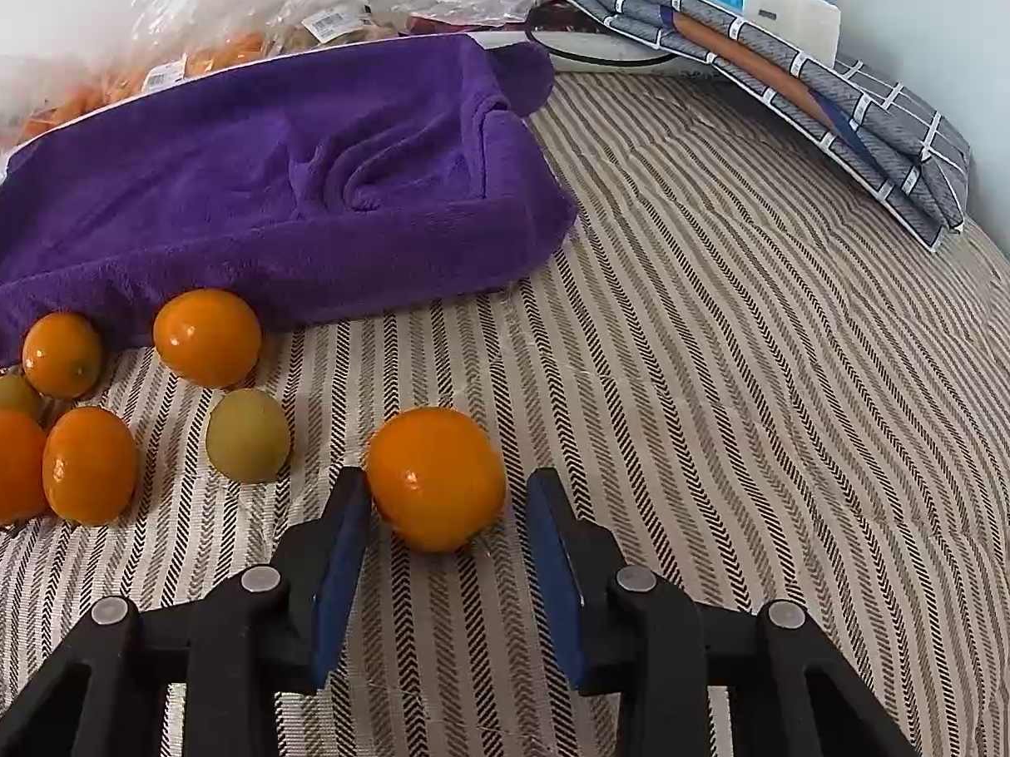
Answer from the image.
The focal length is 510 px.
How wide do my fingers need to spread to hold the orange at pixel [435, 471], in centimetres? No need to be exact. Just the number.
3
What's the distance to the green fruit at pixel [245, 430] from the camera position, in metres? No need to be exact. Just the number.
0.13
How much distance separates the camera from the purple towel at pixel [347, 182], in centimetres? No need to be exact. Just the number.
21
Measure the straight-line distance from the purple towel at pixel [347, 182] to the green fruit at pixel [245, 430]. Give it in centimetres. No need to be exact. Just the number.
13
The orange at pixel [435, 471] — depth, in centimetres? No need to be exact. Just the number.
11
